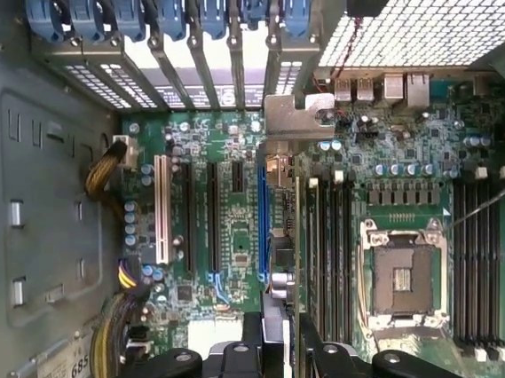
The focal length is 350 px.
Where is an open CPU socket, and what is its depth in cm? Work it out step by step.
Location: (403, 276)
Opposite edges: (401, 229), (403, 326)
Size in pixels = √((403 - 401)² + (326 - 229)²) = 97 px
Actual size ≈ 8.0 cm
Depth = focal length × actual size / size in pixels = 350 × 8.0 / 97 = 28.9 cm
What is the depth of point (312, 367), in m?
0.106
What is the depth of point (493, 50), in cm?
22.6
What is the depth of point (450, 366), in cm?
29.3
